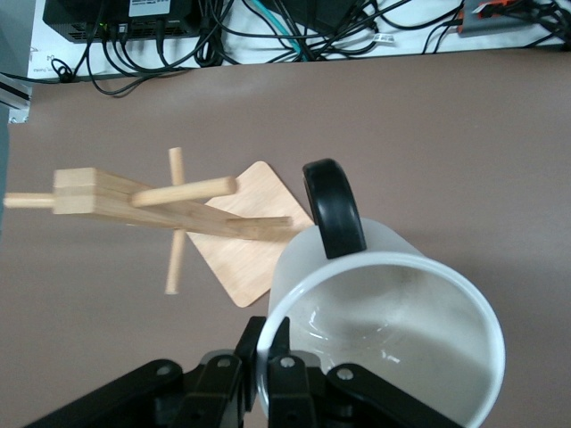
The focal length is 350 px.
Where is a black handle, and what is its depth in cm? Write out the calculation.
Position in the image: (334, 207)
Edge pixels: (320, 159), (347, 254)
Span in the image = sqrt((347 - 320)^2 + (254 - 159)^2) = 99 px
Actual span: about 3.8 cm
Distance = focal length * actual span / span in the image = 350 * 3.8 / 99 = 13.4 cm
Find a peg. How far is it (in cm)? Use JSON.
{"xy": [184, 191], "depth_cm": 19.0}
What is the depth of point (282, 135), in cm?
51.7
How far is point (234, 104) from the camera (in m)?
0.536
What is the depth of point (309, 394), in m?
0.095
